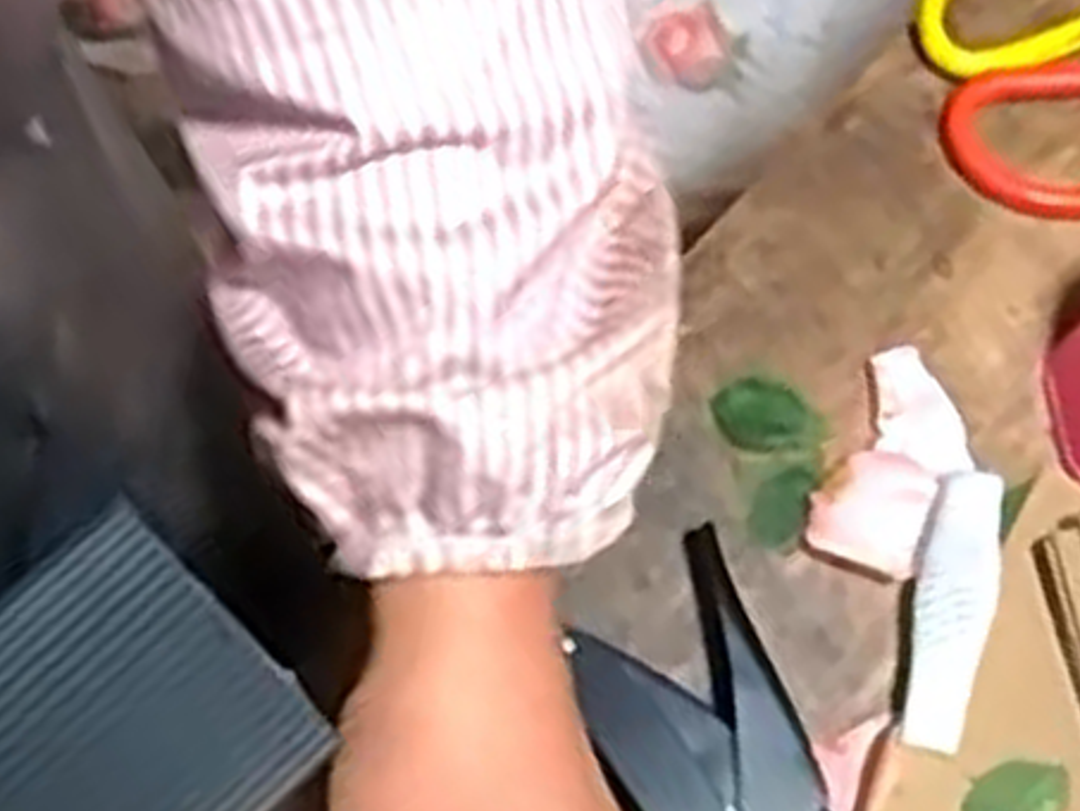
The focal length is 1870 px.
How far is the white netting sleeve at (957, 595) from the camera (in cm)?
57.3
